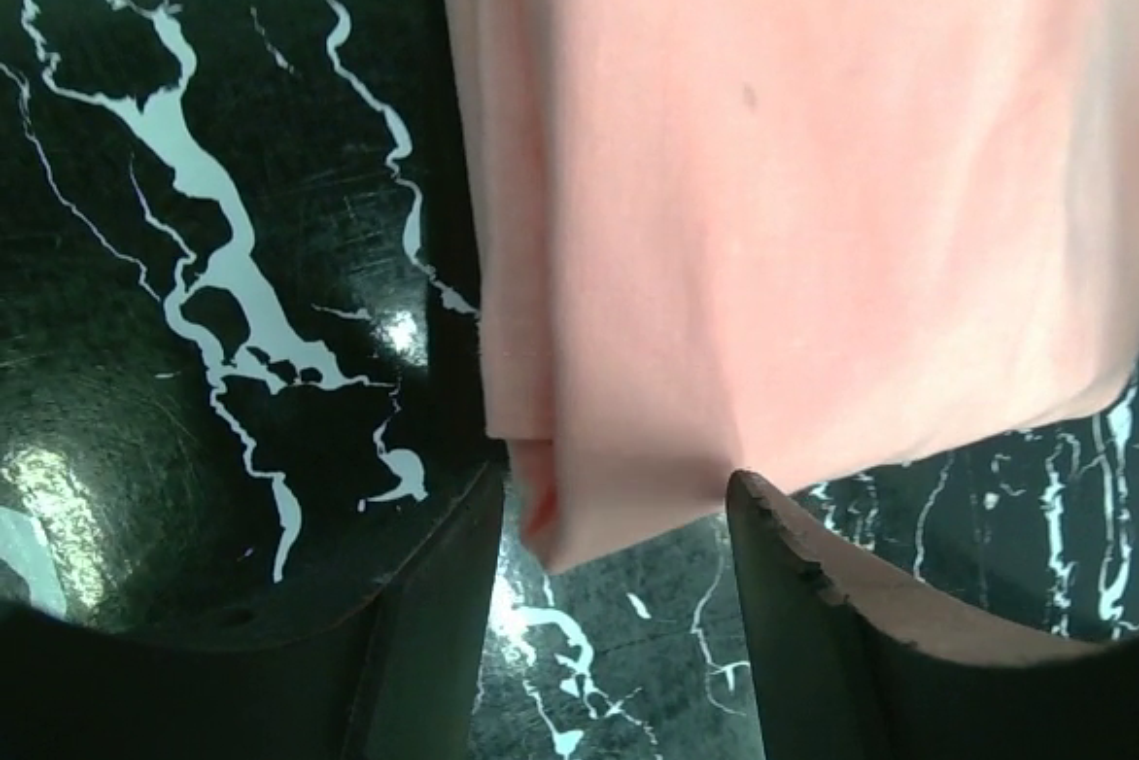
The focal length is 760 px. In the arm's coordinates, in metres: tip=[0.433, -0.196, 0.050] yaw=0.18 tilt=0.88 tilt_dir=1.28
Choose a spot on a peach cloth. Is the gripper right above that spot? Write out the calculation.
Peach cloth: at (813, 175)
Spot straight below the gripper: (615, 494)
Error right in the picture ≈ 0.044 m
Error up in the picture ≈ 0.065 m
Picture right, in the arm's axes = (cos(yaw), sin(yaw)) = (cos(0.18), sin(0.18)) = (0.984, 0.179)
Picture up, in the arm's axes = (-sin(yaw), cos(yaw)) = (-0.179, 0.984)
Move = error right × picture right + error up × picture up = 0.044 × (0.984, 0.179) + 0.065 × (-0.179, 0.984) = (0.032, 0.072) m
New position = tip + move = (0.433, -0.196) + (0.032, 0.072) = (0.465, -0.124) m
Length of the move = √(0.032² + 0.072²) = 0.079 m
Lined up (within 0.02 m)? 0.079 ≥ 0.02, so no
